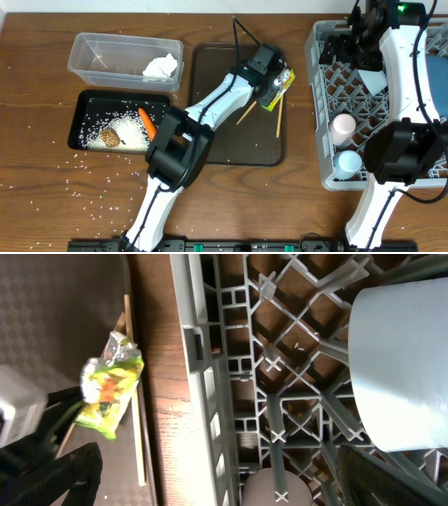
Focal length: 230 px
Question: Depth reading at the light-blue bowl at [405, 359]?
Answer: 4.7 inches.

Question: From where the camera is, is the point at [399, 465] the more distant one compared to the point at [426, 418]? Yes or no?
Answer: Yes.

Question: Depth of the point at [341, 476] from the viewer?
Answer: 3.4 inches.

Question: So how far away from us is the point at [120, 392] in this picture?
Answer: 9.7 inches.

